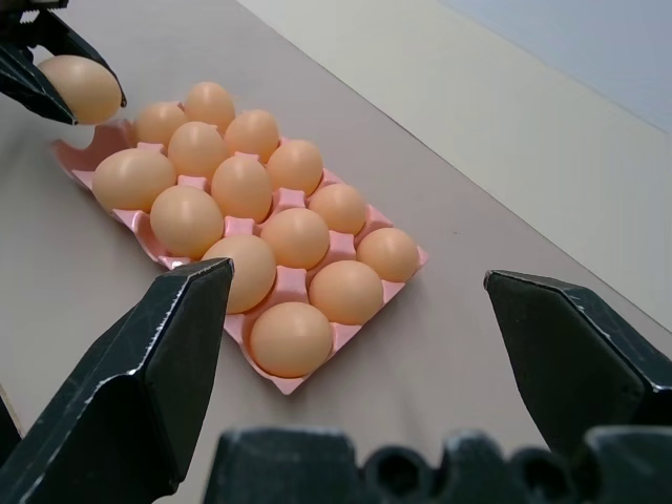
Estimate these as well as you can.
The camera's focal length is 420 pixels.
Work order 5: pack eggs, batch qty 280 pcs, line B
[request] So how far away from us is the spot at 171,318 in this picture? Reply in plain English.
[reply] The scene depth at the spot at 171,318 is 0.065 m.
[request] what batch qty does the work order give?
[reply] The batch quantity is 280 pcs.
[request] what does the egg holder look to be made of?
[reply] moulded plastic, by the look of it
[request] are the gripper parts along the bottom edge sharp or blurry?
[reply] blurry, out of focus
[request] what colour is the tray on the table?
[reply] The tray is pink.
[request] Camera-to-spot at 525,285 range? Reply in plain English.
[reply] The spot at 525,285 appears at a camera distance of 0.085 m.
